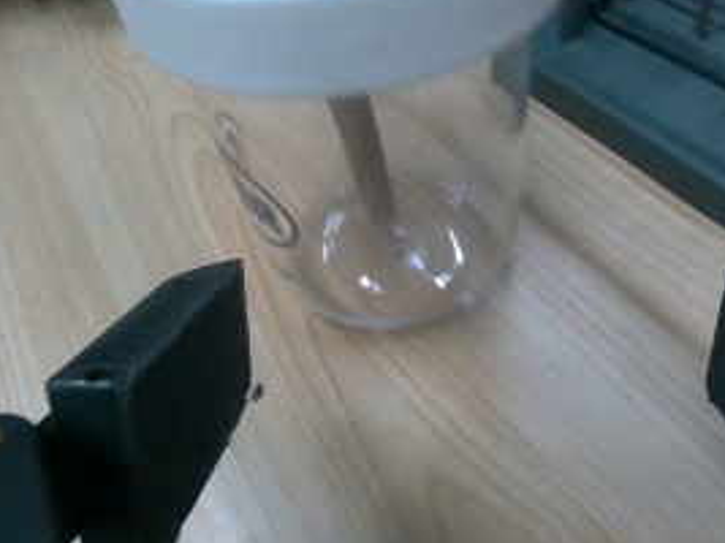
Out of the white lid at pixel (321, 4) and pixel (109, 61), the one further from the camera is pixel (109, 61).
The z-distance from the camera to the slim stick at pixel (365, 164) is 109 millimetres.
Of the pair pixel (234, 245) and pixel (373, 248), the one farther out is pixel (234, 245).
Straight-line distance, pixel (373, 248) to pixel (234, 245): 77 millimetres.
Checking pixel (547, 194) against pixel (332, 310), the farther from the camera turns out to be pixel (547, 194).
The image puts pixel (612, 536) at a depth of 122 millimetres.
